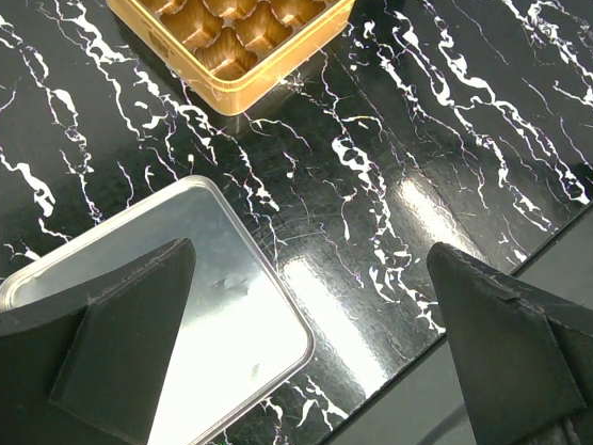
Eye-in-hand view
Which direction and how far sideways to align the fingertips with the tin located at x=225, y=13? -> Around 3.4 inches to the left.
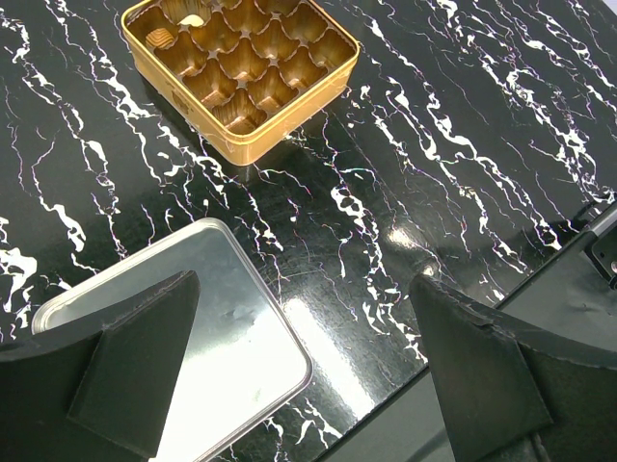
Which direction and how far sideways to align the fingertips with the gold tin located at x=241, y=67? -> Around 2.9 inches to the left.
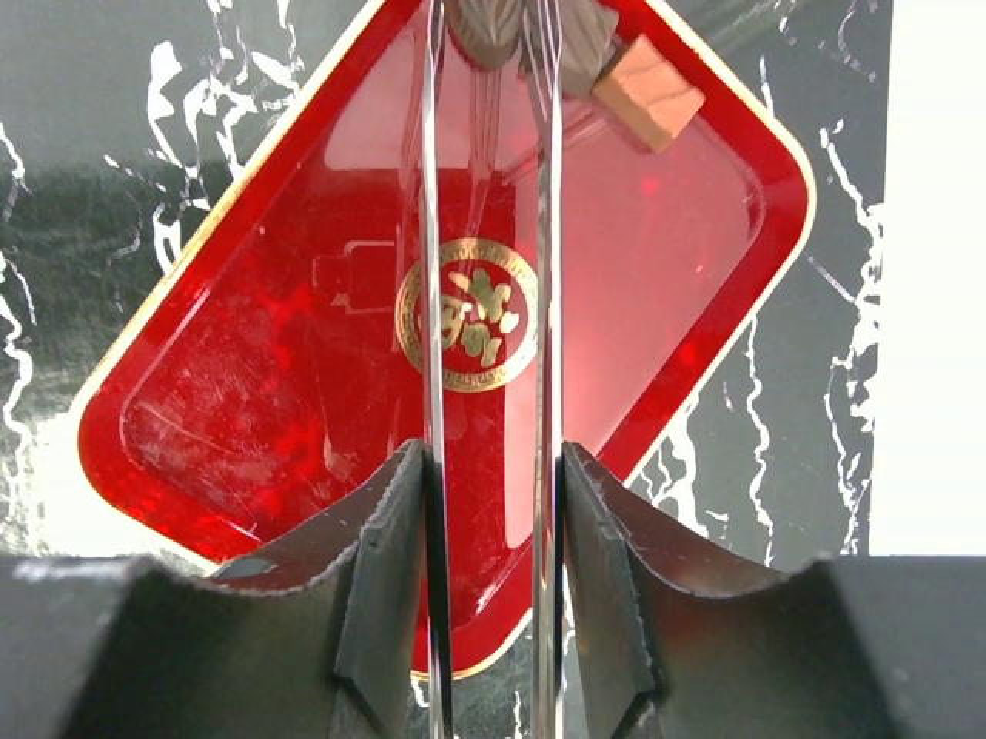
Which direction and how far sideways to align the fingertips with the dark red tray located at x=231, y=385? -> Around 3.5 inches to the left.
